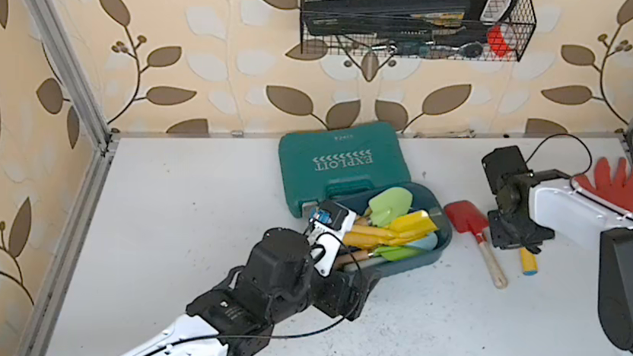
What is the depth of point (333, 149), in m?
1.138
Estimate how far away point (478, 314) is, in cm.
96.8
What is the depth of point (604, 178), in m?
1.150
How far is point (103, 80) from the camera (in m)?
1.157
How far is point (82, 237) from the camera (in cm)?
108.7
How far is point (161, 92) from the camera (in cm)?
117.6
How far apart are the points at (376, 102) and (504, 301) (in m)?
0.489
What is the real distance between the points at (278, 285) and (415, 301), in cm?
41.2
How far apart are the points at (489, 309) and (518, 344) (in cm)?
7.2
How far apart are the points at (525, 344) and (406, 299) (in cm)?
20.7
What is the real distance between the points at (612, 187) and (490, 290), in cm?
37.2
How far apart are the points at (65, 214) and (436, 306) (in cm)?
76.9
